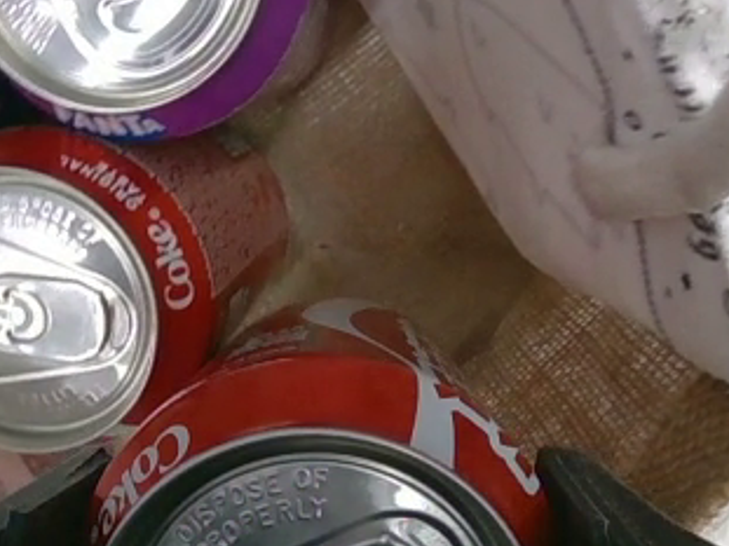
Which is nearest the camera out of the spot at pixel [460, 350] and the spot at pixel [92, 193]? spot at pixel [92, 193]
Which one's nearer, the spot at pixel [655, 76] or the spot at pixel [638, 376]? spot at pixel [655, 76]
In three-dimensional space, how far apart are the spot at pixel [460, 350] and the spot at pixel [29, 397]? (Unit: centimetres) Just the number. 14.3
what is distance of the spot at pixel [652, 336] to the camera
(Unit: centimetres) Just the number. 17.5
